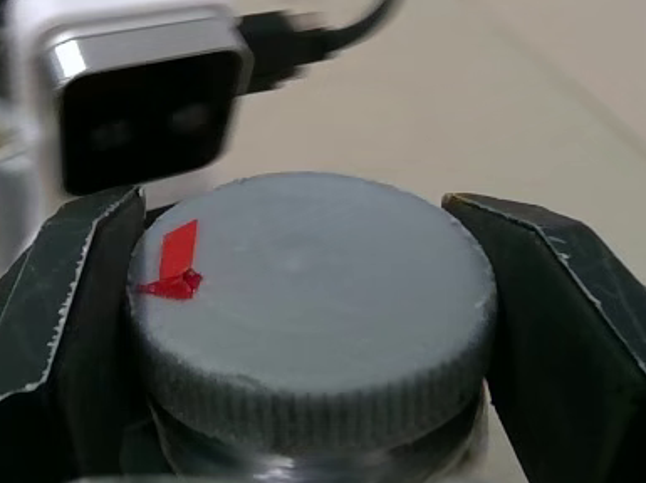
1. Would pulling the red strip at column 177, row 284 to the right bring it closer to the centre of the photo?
yes
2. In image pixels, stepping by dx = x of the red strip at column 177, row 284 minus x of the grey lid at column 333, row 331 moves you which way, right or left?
left
